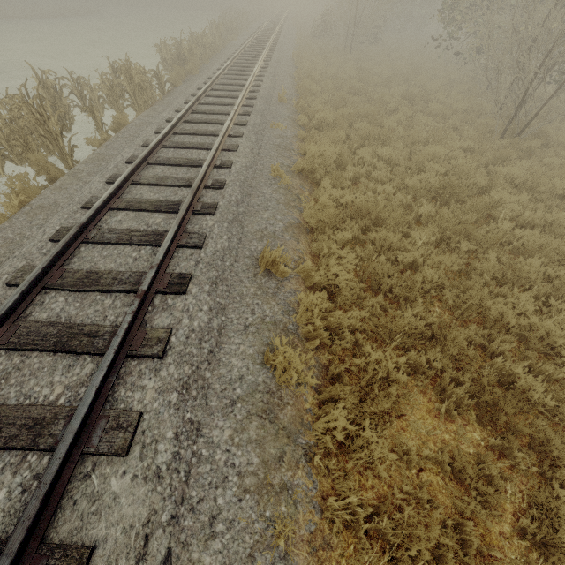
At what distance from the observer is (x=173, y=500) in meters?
2.48

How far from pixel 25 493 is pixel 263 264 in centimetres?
339

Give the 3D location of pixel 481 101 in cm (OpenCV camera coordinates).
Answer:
(820, -744, 1164)

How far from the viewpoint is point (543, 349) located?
4180 mm

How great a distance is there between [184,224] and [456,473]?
5198 millimetres

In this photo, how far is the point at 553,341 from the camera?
395 centimetres

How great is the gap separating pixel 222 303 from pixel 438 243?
487cm

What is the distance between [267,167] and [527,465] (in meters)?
7.11

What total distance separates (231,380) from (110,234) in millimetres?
3347

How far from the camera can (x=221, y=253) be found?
465cm

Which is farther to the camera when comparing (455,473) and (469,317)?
(469,317)

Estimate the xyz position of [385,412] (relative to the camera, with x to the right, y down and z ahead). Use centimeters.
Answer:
(133, 168, 364)

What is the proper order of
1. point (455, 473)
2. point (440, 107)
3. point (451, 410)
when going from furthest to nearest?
point (440, 107)
point (451, 410)
point (455, 473)

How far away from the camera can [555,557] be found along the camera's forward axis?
233 cm

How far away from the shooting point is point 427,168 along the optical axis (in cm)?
762

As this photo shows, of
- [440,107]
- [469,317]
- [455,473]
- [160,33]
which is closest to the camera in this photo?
[455,473]

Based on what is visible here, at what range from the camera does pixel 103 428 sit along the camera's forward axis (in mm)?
2697

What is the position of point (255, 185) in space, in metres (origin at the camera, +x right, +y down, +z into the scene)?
(-0.62, -2.23, 6.50)

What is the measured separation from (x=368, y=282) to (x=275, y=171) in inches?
132

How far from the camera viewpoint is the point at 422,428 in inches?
139

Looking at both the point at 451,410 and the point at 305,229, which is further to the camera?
the point at 305,229

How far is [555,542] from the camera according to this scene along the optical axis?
8.40 feet
